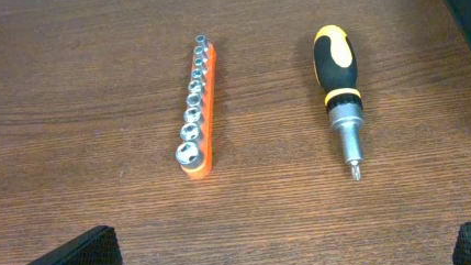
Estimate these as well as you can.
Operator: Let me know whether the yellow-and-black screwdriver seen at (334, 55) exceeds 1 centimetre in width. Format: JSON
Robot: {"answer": true}
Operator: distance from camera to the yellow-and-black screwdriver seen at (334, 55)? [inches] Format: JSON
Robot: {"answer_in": 9.8}
